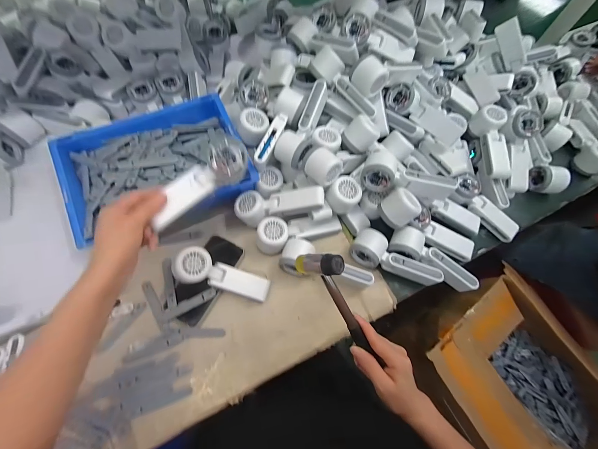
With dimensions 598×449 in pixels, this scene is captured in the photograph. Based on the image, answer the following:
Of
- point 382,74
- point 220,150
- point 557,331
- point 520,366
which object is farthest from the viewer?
point 520,366

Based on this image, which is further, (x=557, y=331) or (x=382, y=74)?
(x=557, y=331)

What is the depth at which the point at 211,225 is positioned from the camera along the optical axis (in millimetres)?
530

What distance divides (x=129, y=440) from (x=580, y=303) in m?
1.225

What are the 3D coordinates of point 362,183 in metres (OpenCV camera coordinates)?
(0.117, -0.076, 0.490)

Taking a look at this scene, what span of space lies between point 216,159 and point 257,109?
0.640 ft

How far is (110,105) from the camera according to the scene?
21.80 inches

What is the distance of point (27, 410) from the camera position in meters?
0.248

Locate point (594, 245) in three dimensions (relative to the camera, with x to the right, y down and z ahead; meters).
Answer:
(0.835, 0.060, 0.745)

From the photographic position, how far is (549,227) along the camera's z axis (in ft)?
2.726

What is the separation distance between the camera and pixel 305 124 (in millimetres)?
486

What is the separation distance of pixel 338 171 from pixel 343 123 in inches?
5.09

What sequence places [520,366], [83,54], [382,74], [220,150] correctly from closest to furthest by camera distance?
[220,150]
[382,74]
[83,54]
[520,366]

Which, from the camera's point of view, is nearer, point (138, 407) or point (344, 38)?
point (138, 407)

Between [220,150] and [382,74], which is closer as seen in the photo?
[220,150]

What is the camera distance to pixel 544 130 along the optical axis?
0.620 meters

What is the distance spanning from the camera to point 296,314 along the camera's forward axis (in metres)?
0.468

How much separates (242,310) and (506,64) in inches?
31.65

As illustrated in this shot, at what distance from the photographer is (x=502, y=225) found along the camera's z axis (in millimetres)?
538

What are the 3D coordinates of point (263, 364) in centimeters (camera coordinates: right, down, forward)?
(-5.9, 23.0, 43.3)

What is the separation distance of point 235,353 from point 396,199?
379 millimetres

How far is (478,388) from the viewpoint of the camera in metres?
0.667

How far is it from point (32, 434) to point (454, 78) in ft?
3.068
